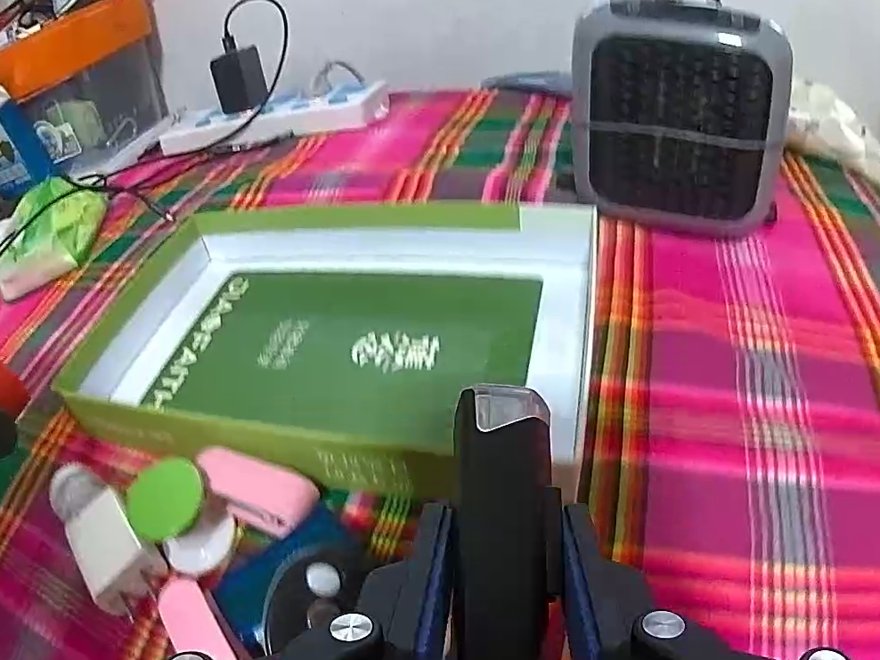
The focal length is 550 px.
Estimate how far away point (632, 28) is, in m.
0.220
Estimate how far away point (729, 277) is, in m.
0.270
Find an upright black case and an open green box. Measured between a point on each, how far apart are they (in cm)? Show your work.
Upright black case: pixel (502, 534), depth ≈ 10.6 cm
Open green box: pixel (360, 342), depth ≈ 24.8 cm
Gap in the image plane ≈ 8.1 cm
Depth gap = 24.8 - 10.6 = 14.2 cm
Distance = sqrt(gap in the image plane^2 + depth gap^2) = sqrt(8.1^2 + 14.2^2) = 16.3 cm
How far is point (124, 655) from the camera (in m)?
0.148
